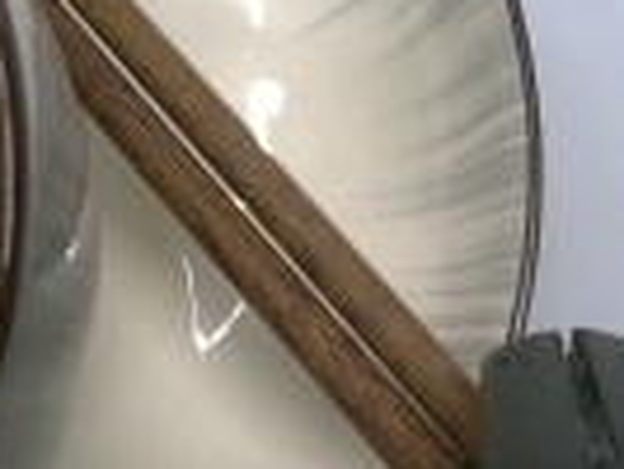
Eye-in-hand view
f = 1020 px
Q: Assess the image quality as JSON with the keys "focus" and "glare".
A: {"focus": "soft and blurry", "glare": "bright reflections on the glossy dish"}
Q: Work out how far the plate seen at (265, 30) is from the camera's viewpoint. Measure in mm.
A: 158 millimetres.
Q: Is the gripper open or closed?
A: Can't tell from this view
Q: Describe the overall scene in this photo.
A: A pair of brown, wood-like sticks, which look like chopsticks, lies diagonally across a glossy cream dish with grey streaks near its dark brown rim. Part of another grey, dark-rimmed piece shows at the left edge. A dark grey gripper tip is at the lower right, with a pale surface beyond the dish.
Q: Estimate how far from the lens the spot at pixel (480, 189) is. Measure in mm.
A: 136 millimetres.
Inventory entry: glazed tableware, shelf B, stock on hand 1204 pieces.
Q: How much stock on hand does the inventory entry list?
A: 1204 pieces
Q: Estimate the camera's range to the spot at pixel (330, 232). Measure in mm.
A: 111 millimetres.
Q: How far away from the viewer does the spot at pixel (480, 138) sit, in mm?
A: 137 millimetres.
